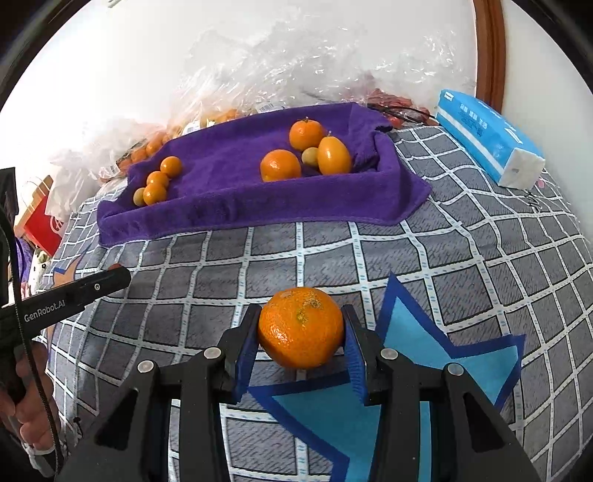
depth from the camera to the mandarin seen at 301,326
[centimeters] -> 9.3 cm.
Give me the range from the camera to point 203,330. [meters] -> 0.140 m.
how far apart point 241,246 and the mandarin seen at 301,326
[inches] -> 4.3 in.
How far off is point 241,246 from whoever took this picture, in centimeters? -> 18.3 cm.
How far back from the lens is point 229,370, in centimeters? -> 7.0 cm.
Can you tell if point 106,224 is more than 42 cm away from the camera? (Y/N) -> N.
